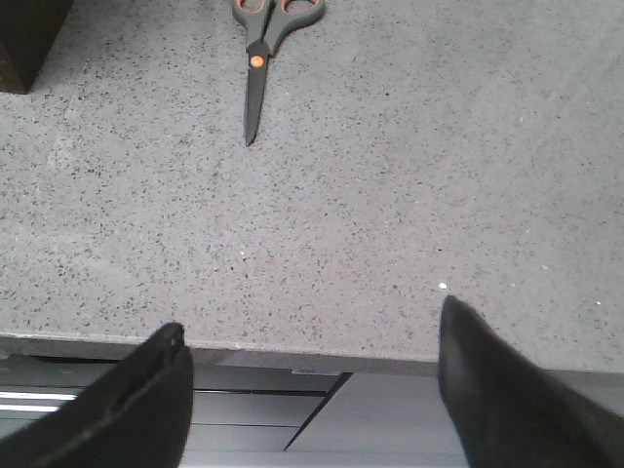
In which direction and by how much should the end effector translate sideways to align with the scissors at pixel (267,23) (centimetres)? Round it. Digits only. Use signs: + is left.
4

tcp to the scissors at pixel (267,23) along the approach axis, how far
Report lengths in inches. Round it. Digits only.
14

